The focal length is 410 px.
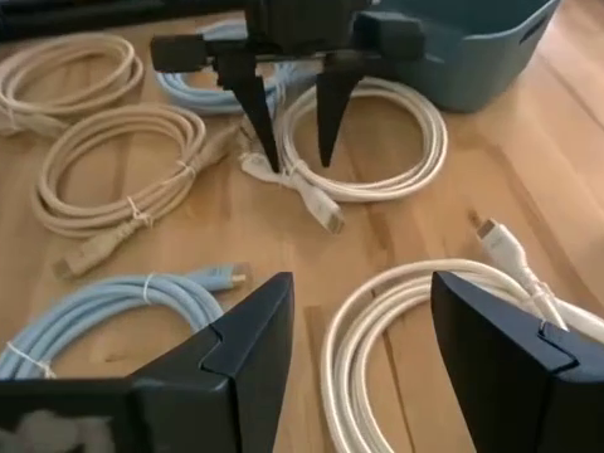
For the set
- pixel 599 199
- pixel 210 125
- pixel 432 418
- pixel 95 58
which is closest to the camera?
pixel 432 418

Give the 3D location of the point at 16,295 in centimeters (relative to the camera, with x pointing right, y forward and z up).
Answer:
(-18.9, 28.6, -4.6)

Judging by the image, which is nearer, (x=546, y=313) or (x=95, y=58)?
(x=546, y=313)

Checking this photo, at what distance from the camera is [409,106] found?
34.8cm

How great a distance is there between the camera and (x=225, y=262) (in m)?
0.284

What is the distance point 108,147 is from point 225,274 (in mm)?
191

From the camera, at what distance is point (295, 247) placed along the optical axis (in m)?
0.285

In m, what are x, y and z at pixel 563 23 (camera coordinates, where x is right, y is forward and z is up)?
(0.288, 0.425, 0.225)

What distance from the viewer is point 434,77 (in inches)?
13.28

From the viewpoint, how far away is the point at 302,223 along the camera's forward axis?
0.974 ft

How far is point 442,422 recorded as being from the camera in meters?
0.206

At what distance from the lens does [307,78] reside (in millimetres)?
389

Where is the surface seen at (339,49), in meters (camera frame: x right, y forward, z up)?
(0.026, 0.280, 0.122)

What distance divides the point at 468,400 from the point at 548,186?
263mm

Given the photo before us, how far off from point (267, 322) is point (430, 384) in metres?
0.175

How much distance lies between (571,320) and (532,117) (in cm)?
19.8

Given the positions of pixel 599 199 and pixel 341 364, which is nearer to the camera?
pixel 341 364

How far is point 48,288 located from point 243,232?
0.134m

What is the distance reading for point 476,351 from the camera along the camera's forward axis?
80 millimetres

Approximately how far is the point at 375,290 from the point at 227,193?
141 mm

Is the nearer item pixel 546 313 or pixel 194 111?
pixel 546 313

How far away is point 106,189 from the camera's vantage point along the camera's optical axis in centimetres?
34.2

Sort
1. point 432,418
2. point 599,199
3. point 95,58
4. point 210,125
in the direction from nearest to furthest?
point 432,418, point 599,199, point 210,125, point 95,58
